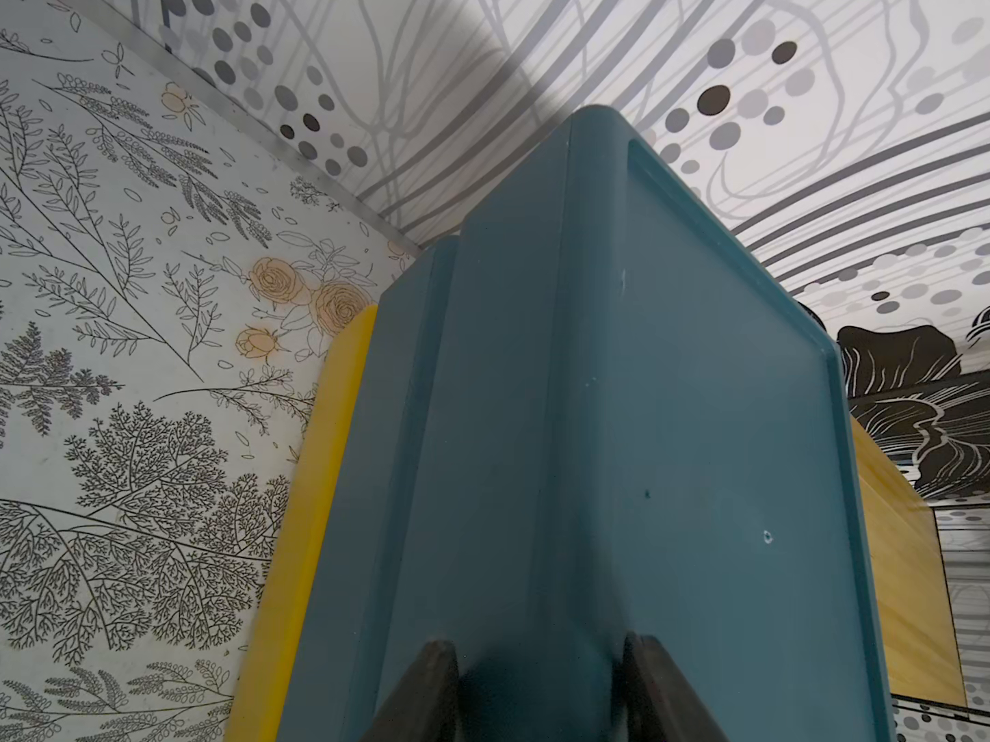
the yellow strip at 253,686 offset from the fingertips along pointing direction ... 7 cm.
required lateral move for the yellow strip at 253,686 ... Left.
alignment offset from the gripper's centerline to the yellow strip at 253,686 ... Left 13 cm, down 11 cm.
